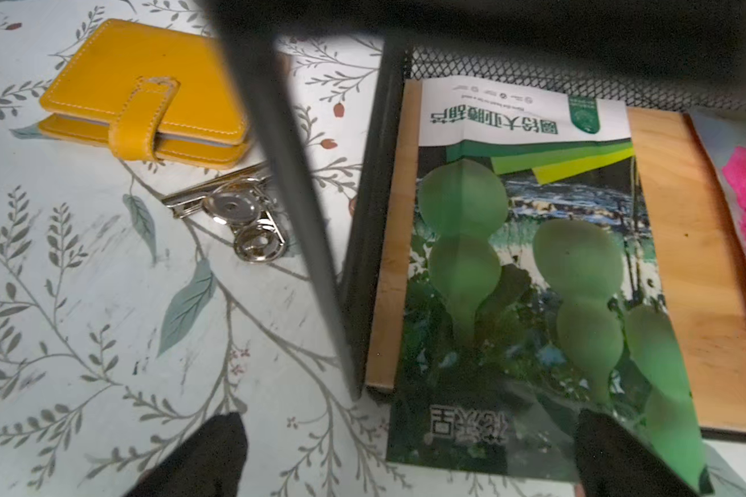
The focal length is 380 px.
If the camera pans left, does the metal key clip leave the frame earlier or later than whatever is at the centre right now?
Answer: Later.
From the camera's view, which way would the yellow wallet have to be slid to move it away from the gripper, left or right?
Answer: Left.
